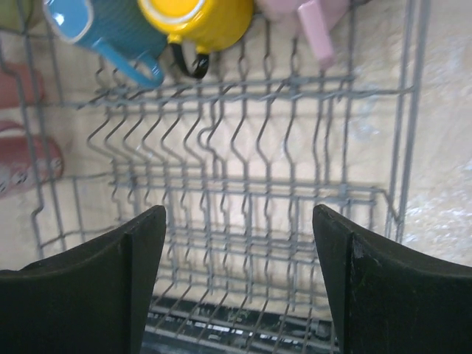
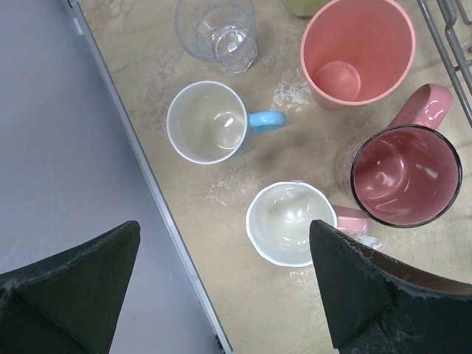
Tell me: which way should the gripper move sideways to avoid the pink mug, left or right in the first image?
right

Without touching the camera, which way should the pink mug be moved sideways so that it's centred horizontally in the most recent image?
left

